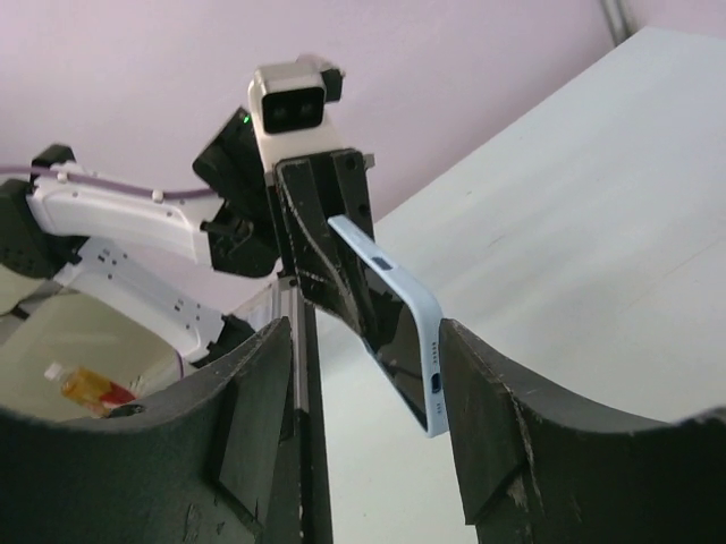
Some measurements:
Does the end effector need a leftward or rightward shift to align with the phone?
(a) right
(b) left

a

how far do the fingers have to go forward to get to the phone
(a) 2.5 cm
(b) 9.7 cm
(c) 6.2 cm
(d) 3.9 cm

a

